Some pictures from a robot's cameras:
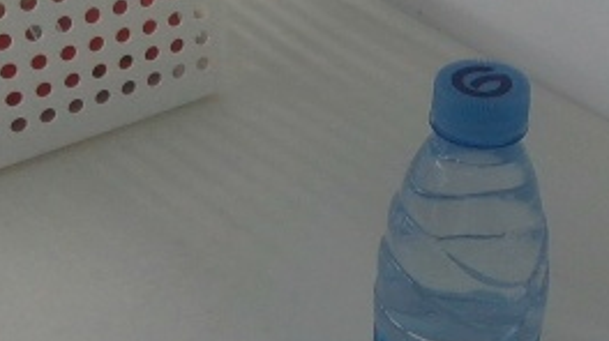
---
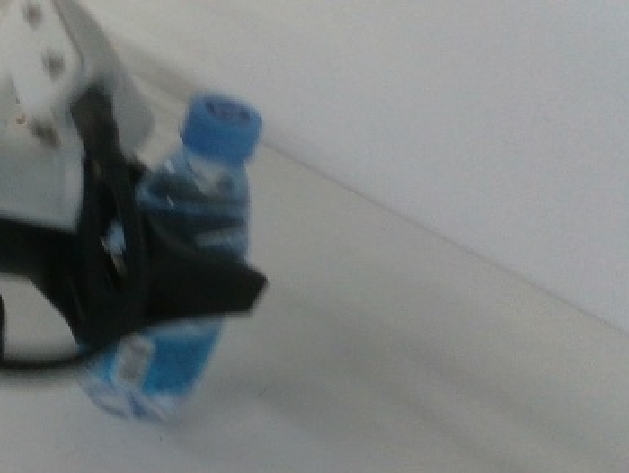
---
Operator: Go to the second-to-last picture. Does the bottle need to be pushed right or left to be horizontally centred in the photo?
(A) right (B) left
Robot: (B) left
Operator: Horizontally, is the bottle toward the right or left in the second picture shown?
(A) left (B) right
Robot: (A) left
